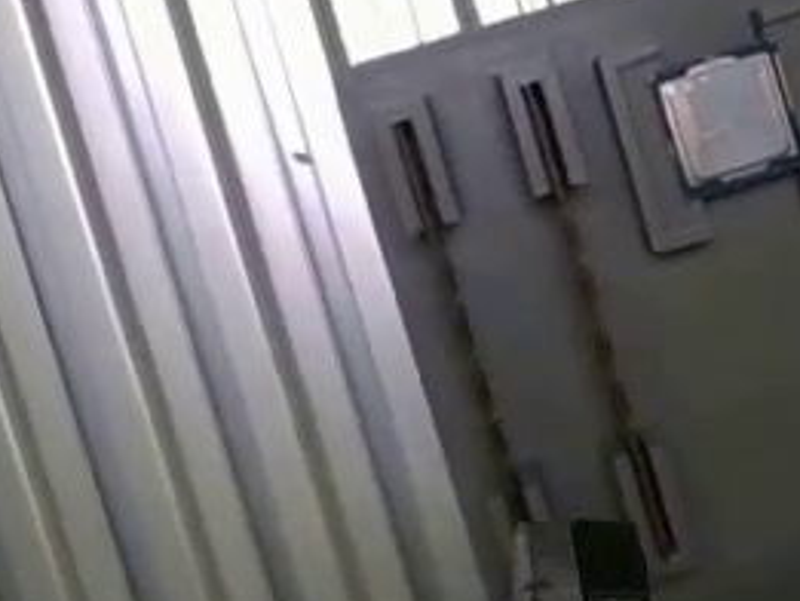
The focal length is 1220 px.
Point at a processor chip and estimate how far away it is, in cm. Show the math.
Pixel: (731, 130)
Edge pixels: (712, 58), (747, 185)
Span in pixels = √((747 - 712)² + (185 - 58)²) = 132 px
True span ≈ 3.7 cm
Depth = focal length × true span / span in pixels = 1220 × 3.7 / 132 = 34.2 cm
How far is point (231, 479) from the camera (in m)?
0.356
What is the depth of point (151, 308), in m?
0.354
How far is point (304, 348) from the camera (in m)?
0.355
